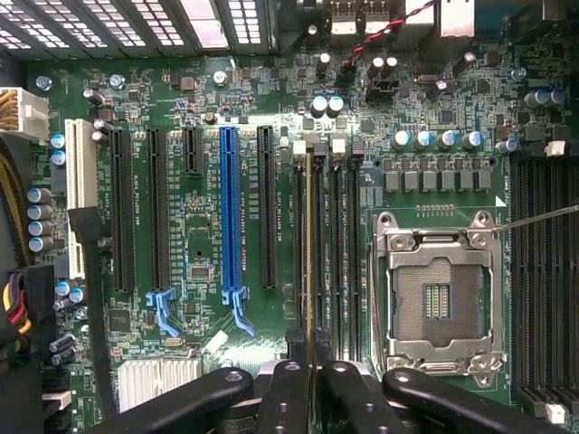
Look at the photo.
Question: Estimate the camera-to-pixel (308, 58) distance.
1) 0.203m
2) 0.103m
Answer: 1)

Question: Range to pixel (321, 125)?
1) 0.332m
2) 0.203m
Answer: 2)

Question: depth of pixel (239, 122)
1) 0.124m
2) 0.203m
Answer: 2)

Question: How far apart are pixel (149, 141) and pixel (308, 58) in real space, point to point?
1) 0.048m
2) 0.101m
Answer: 2)

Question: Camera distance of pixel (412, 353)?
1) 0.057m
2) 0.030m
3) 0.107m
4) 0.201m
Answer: 4)

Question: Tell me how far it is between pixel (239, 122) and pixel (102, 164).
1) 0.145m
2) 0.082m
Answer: 2)

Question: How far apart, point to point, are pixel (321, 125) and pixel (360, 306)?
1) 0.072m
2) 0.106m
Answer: 2)

